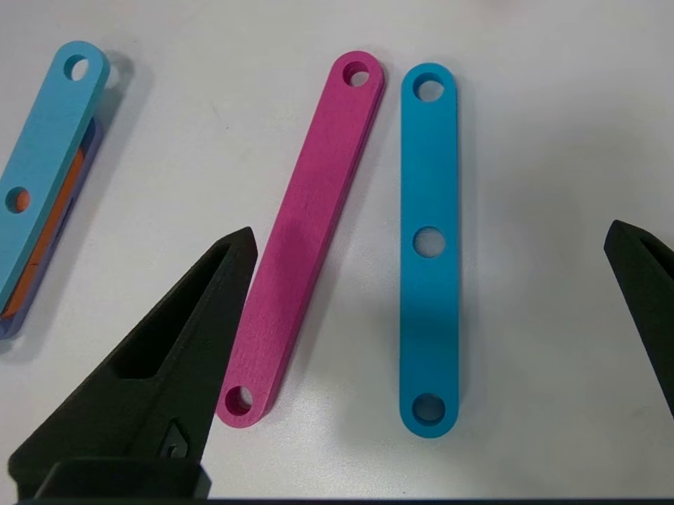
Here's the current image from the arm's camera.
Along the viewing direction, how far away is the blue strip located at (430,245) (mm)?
Somewhere near 148 millimeters.
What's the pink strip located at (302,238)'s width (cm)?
Something like 2.0 centimeters.
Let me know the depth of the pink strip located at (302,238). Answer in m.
That's 0.146 meters.
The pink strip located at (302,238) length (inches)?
Around 5.0 inches long.
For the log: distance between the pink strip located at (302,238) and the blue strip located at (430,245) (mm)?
It comes to 41 millimeters.
